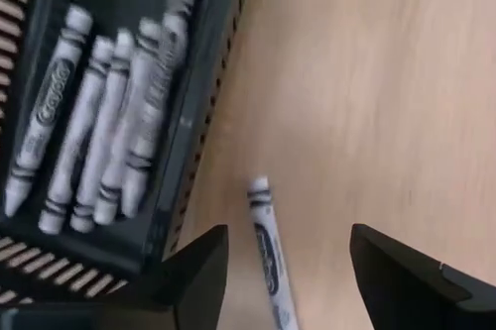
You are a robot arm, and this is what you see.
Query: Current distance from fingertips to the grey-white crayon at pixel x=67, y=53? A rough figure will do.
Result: About 0.11 meters.
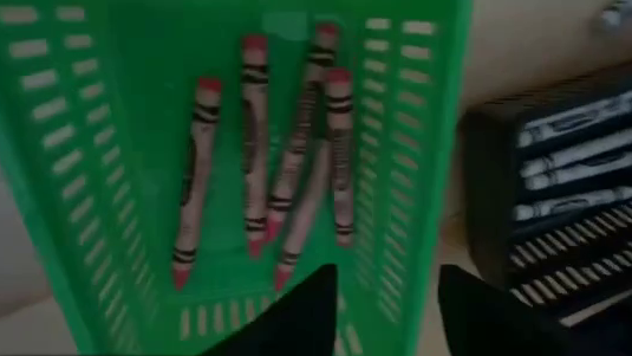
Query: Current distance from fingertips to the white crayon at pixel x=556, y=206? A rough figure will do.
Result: About 0.15 meters.
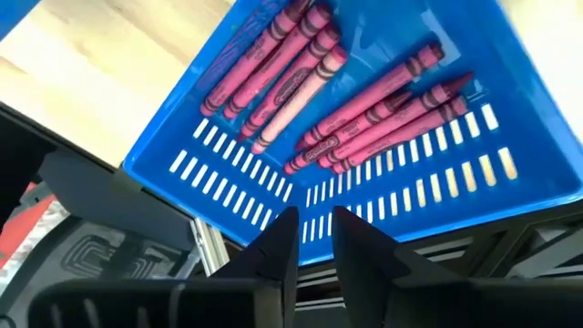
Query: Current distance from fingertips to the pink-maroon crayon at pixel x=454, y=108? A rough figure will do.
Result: About 0.08 meters.
